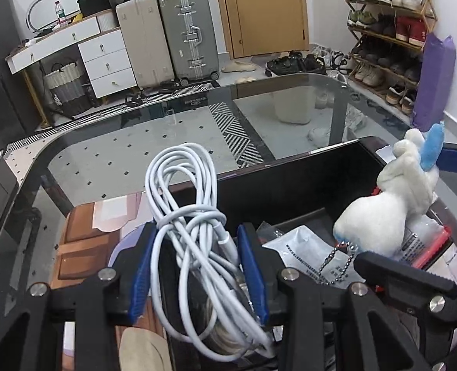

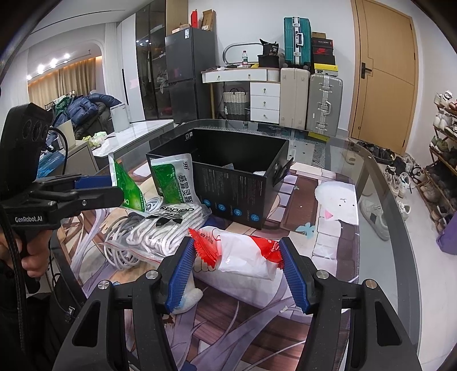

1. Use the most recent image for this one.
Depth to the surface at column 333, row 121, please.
about 1471 mm
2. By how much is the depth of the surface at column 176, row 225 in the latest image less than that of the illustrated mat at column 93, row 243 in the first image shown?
54 mm
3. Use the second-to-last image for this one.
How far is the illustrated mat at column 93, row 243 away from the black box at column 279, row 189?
about 191 mm
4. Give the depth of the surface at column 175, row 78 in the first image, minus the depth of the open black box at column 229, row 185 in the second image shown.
1485 mm
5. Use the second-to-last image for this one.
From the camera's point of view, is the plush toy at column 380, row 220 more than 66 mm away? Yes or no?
yes
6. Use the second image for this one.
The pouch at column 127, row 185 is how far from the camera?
about 152 mm
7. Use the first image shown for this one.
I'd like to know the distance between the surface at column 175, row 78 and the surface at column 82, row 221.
about 1700 mm
